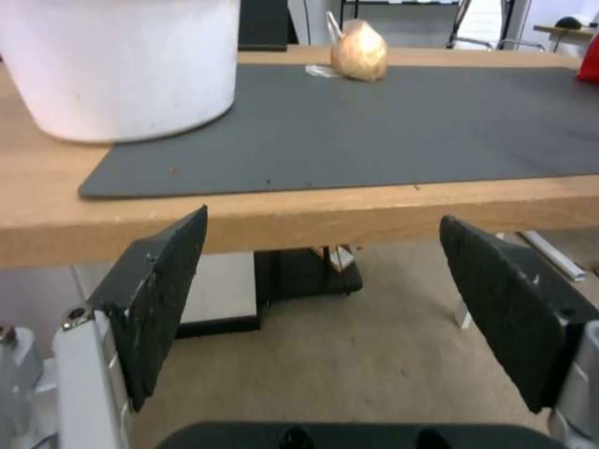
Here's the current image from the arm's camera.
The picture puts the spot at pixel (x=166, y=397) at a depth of 97.3 cm.
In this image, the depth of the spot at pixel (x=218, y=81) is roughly 29.1 cm.
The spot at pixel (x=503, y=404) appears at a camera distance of 100.1 cm.
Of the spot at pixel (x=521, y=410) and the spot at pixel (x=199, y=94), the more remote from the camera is the spot at pixel (x=521, y=410).
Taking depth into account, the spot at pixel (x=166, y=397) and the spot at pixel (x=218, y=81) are 92.6 cm apart.
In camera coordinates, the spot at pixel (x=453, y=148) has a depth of 28.9 cm.
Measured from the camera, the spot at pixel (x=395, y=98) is 39.9 cm away.
